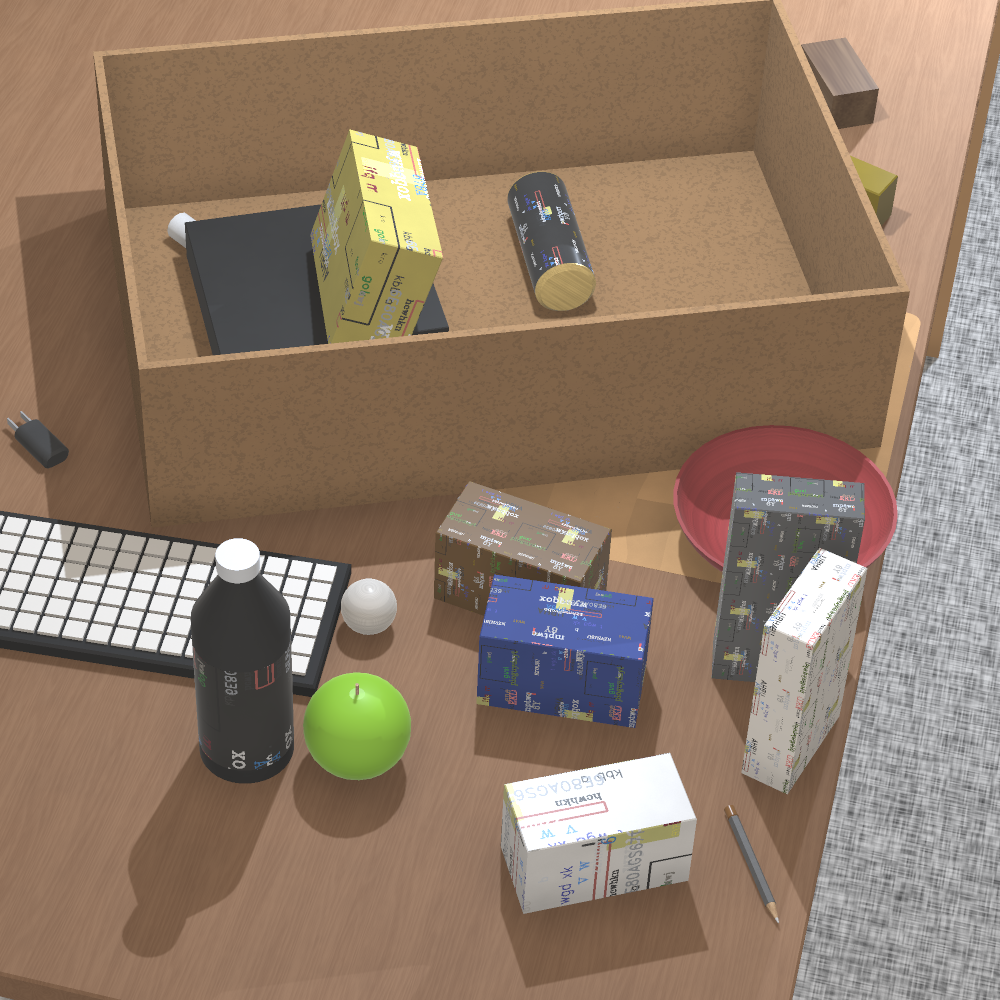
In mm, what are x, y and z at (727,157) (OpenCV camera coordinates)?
(209, -314, 2515)

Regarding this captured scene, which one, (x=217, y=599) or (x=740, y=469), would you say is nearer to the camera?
(x=217, y=599)

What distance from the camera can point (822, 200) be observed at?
2321 mm

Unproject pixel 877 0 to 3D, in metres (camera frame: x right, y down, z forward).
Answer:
(0.372, -0.493, 2.703)

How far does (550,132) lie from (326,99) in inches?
8.30

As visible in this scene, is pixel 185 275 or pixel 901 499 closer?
pixel 185 275

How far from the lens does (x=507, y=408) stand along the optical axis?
2.15 m

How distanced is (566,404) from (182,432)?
0.989 ft

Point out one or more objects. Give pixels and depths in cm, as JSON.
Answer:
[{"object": "pencil", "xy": [751, 860], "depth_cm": 194.6}]

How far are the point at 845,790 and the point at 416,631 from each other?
90.2cm

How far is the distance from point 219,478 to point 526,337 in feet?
0.87

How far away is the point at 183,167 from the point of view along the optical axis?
2413mm

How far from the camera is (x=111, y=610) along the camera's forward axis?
2079 millimetres

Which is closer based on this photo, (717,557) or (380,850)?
(380,850)

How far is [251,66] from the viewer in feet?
7.71

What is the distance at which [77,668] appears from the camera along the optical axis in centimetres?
205.9

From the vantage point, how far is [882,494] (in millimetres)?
2172

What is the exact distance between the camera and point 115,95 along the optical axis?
7.693ft
